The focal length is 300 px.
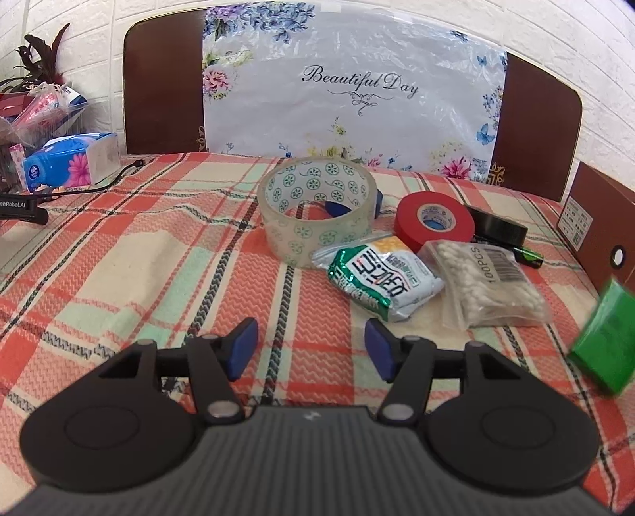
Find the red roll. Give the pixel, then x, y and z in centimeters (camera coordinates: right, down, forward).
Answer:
[434,224], at (10.5, -2.6, 23.1)

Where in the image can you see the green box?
(606, 341)

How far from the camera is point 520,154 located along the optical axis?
15.46 inches

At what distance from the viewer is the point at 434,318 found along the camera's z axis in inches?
6.75

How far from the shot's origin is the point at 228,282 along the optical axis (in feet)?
0.621

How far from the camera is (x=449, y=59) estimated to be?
32.9 cm

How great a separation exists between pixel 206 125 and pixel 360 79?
0.789 ft

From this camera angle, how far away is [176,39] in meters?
0.332

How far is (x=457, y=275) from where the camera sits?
17.8cm

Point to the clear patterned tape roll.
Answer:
(317, 210)

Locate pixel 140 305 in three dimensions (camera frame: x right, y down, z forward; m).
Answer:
(-0.101, 0.030, 0.156)

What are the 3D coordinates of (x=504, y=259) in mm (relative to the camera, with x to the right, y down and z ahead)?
(142, 3, 182)

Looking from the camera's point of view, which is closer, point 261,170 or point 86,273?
point 86,273

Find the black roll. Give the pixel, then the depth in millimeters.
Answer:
(499, 229), 232 millimeters

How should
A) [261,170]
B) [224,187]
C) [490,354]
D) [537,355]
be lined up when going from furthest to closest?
[261,170]
[224,187]
[537,355]
[490,354]

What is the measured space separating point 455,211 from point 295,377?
7.72 inches

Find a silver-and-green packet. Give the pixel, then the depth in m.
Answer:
(383,282), 0.166 m

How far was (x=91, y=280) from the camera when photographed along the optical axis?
0.170 meters

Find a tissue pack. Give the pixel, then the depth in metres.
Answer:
(70, 163), 0.272 metres

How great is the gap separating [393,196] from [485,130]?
0.790 ft

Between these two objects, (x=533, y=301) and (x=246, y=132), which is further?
(x=246, y=132)

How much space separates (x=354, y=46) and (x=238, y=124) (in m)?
0.206

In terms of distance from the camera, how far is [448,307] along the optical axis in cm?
17.9
